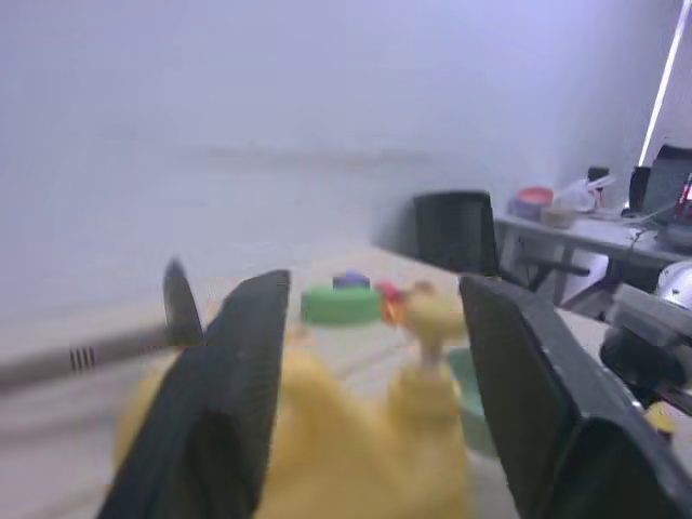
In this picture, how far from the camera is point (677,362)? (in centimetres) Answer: 26.8 centimetres
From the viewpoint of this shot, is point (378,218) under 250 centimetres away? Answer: Yes
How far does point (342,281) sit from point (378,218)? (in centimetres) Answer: 35.5 centimetres
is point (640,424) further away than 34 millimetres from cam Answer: Yes
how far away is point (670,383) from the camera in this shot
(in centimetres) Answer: 27.2 centimetres
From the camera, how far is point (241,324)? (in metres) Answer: 0.077 metres
